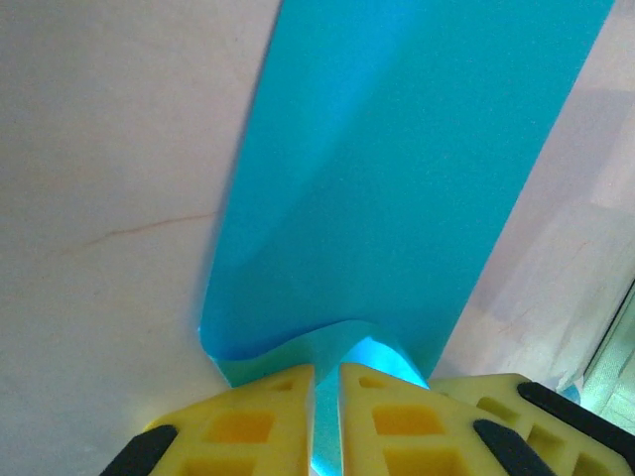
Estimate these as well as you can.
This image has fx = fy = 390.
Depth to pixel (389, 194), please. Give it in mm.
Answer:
87 mm
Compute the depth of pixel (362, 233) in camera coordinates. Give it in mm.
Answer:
86 mm
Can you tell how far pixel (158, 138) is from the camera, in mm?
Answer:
51 mm
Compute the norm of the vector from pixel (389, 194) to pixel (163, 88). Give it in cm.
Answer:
5.2 cm
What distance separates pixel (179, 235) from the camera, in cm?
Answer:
5.9 cm
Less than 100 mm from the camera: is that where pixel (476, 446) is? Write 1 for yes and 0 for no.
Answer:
1
